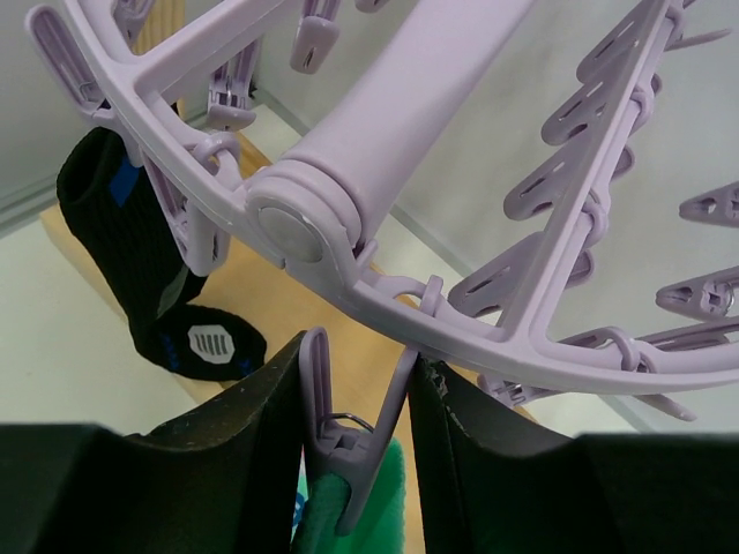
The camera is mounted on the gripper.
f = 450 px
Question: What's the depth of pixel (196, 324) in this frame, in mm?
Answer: That's 436 mm.

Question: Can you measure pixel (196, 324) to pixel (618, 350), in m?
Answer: Roughly 0.392 m in a straight line.

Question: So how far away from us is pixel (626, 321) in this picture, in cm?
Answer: Its depth is about 55.8 cm.

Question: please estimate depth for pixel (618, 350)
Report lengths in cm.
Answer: It's roughly 12.4 cm from the lens.

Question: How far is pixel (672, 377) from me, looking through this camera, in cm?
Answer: About 12.0 cm.

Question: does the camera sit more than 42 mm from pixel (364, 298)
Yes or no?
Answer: Yes

